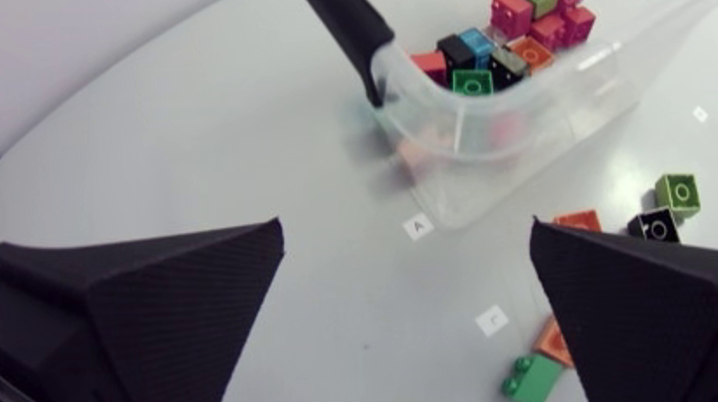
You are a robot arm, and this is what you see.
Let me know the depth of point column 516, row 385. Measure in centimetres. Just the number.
20.1
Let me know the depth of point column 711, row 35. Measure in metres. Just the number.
0.296
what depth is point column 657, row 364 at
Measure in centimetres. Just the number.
4.9
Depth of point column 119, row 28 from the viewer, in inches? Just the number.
15.6
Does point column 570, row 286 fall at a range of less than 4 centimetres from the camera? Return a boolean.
false
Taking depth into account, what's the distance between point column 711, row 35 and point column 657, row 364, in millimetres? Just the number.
490
